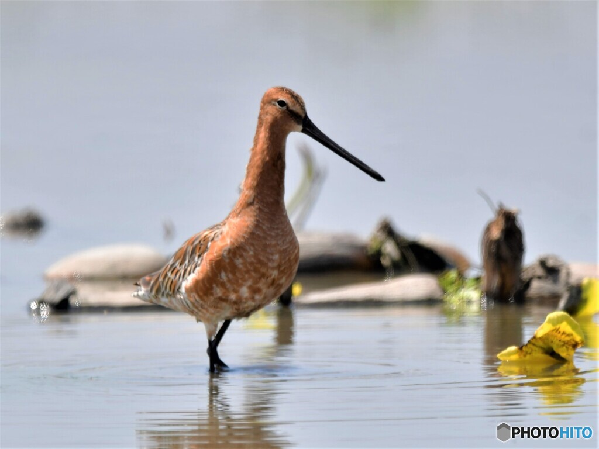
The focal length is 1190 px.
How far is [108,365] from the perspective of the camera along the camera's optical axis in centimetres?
1001

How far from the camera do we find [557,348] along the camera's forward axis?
952 centimetres

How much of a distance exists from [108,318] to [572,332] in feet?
19.5

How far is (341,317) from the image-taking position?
43.0 ft

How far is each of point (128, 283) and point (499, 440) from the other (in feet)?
38.3

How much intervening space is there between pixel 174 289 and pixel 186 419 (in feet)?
7.86

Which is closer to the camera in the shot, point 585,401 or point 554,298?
point 585,401

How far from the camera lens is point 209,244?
9.51 metres

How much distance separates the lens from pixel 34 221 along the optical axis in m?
26.7

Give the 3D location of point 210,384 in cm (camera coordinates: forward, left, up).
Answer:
(905, 68, -122)

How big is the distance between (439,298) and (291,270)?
5325 mm

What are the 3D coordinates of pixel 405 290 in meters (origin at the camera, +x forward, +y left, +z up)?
(14.41, -1.29, -0.81)

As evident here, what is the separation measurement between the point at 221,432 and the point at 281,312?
6.51m

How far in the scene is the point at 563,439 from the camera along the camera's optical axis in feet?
23.1

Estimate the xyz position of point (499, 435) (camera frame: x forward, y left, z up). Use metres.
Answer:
(7.04, -1.19, -1.26)

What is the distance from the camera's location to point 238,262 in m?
9.16

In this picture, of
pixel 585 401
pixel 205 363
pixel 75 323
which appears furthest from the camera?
pixel 75 323

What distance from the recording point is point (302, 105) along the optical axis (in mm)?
9453

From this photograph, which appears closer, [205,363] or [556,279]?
[205,363]

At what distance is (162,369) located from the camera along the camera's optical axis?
9.77 m

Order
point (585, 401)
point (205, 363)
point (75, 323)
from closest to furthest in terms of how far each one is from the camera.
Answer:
point (585, 401) → point (205, 363) → point (75, 323)

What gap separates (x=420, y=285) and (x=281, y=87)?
5.67 meters

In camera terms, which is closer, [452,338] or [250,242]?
[250,242]
